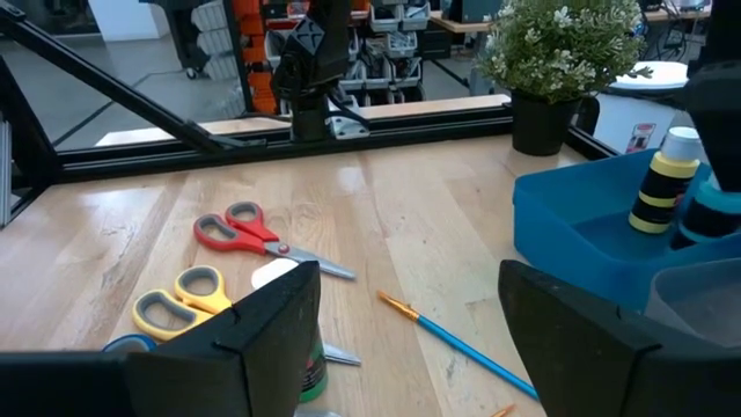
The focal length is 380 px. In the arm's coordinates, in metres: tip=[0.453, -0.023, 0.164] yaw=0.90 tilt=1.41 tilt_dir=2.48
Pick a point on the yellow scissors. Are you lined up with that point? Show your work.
Yellow scissors: pixel (197, 307)
Going straight down, the gripper lands: below the image
Gap right in the image ≈ -0.162 m
Gap up in the image ≈ 0.141 m
Image right, in the arm's axes = (cos(yaw), sin(yaw)) = (cos(0.90), sin(0.90)) = (0.622, 0.783)
Image up, in the arm's axes = (-sin(yaw), cos(yaw)) = (-0.783, 0.622)
Move = gap right × image right + gap up × image up = -0.162 × (0.622, 0.783) + 0.141 × (-0.783, 0.622) = (-0.211, -0.039) m
Goal = tip + move = (0.453, -0.023) + (-0.211, -0.039) = (0.242, -0.062) m
Length of the move = √((-0.211)² + (-0.039)²) = 0.215 m
Lined up (within 0.02 m)? 0.215 ≥ 0.02, so no
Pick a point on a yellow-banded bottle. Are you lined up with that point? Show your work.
Yellow-banded bottle: pixel (675, 162)
Going straight down, the gripper lands: below the image
Gap right in the image ≈ 0.252 m
Gap up in the image ≈ 0.219 m
Image right, in the arm's axes = (cos(yaw), sin(yaw)) = (cos(0.90), sin(0.90)) = (0.622, 0.783)
Image up, in the arm's axes = (-sin(yaw), cos(yaw)) = (-0.783, 0.622)
Move = gap right × image right + gap up × image up = 0.252 × (0.622, 0.783) + 0.219 × (-0.783, 0.622) = (-0.015, 0.334) m
Goal = tip + move = (0.453, -0.023) + (-0.015, 0.334) = (0.438, 0.311) m
Length of the move = √((-0.015)² + 0.334²) = 0.334 m
Lined up (within 0.02 m)? 0.334 ≥ 0.02, so no
